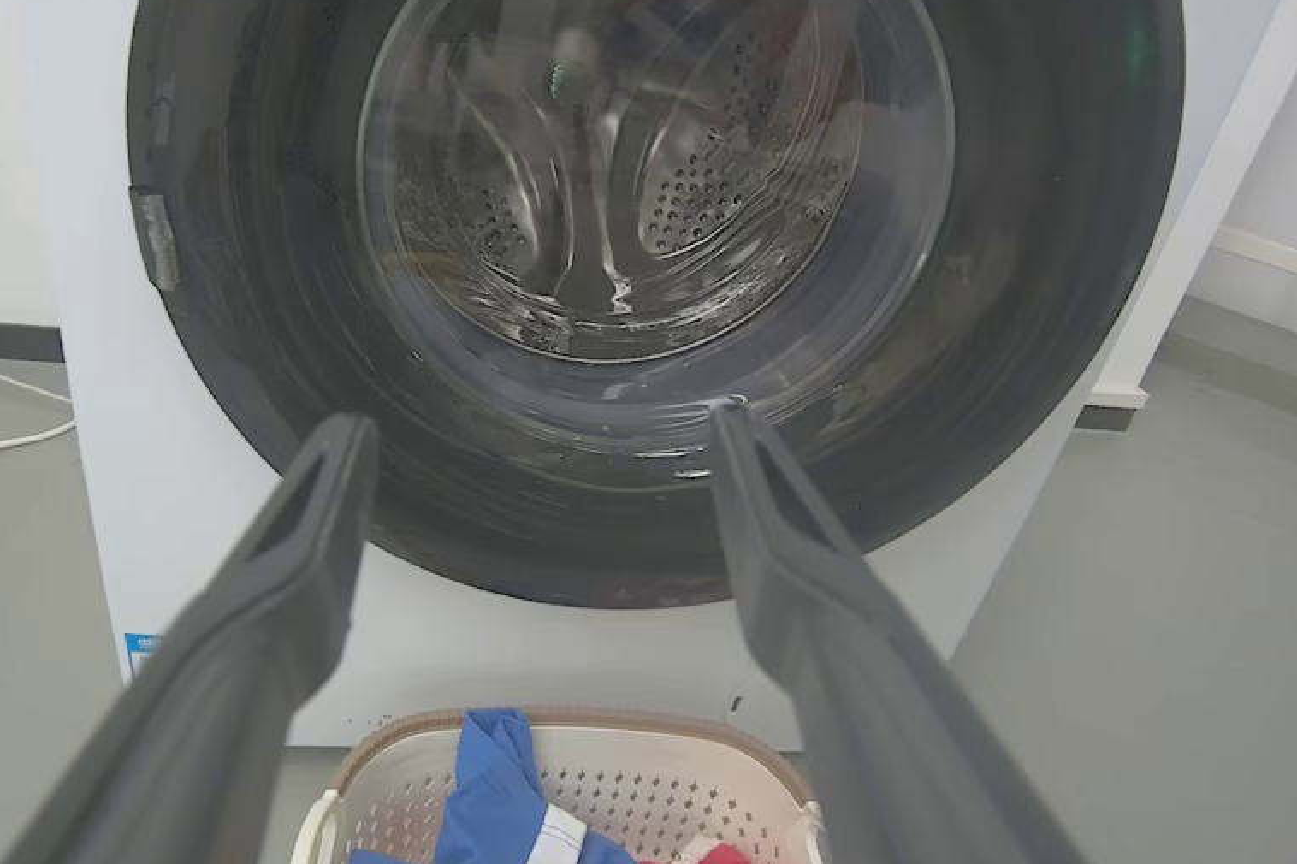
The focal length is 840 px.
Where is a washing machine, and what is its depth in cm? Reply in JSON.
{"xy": [606, 106], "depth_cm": 44.9}
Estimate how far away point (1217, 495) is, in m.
1.198
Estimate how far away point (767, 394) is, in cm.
51.3
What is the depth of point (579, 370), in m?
0.529
